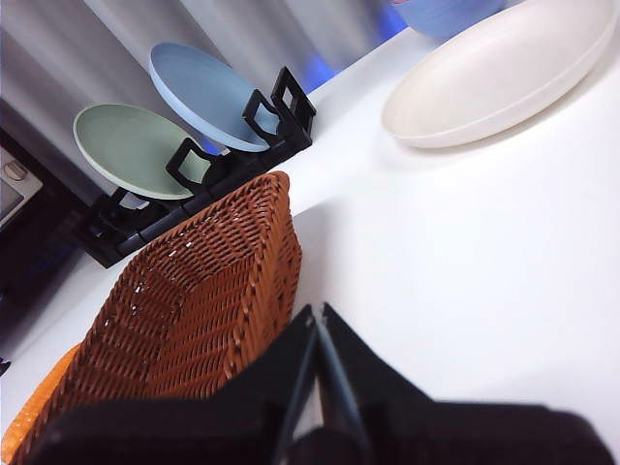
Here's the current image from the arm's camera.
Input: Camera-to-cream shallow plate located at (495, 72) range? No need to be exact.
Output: approximately 42 centimeters
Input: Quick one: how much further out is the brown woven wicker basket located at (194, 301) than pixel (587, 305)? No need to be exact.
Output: approximately 21 centimeters
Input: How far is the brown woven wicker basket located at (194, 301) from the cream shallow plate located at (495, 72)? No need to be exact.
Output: approximately 36 centimeters
